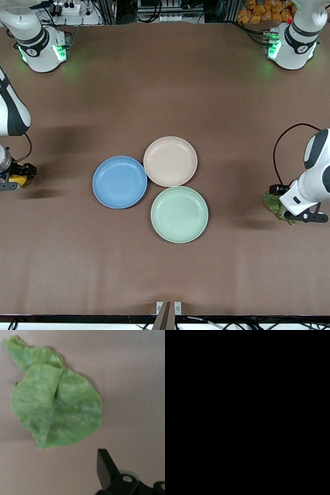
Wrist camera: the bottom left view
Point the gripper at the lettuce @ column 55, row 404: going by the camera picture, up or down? up
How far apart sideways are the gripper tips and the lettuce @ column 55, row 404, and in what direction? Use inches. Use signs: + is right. 0.3
